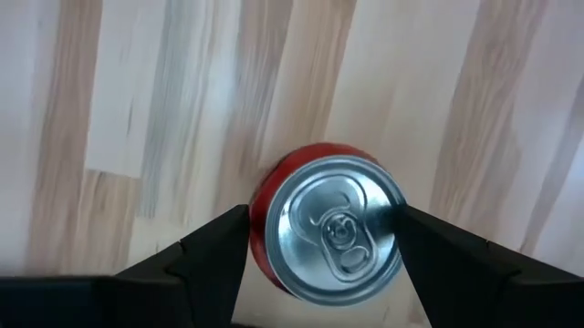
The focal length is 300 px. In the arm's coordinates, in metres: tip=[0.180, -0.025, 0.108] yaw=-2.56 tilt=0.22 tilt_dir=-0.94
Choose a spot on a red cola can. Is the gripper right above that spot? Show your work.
Red cola can: pixel (333, 231)
Where the gripper would land: (322, 218)
Gap right in the picture ≈ 0.004 m
Gap up in the picture ≈ -0.004 m
Picture right, in the arm's axes = (cos(yaw), sin(yaw)) = (cos(-2.56), sin(-2.56)) = (-0.836, -0.549)
Picture up, in the arm's axes = (-sin(yaw), cos(yaw)) = (0.549, -0.836)
Move = gap right × picture right + gap up × picture up = 0.004 × (-0.836, -0.549) + (-0.004) × (0.549, -0.836) = (-0.006, 0.001) m
New position = tip + move = (0.180, -0.025) + (-0.006, 0.001) = (0.174, -0.024) m
Length of the move = √((-0.006)² + 0.001²) = 0.006 m
Lined up (within 0.02 m)? 0.006 < 0.02, so yes
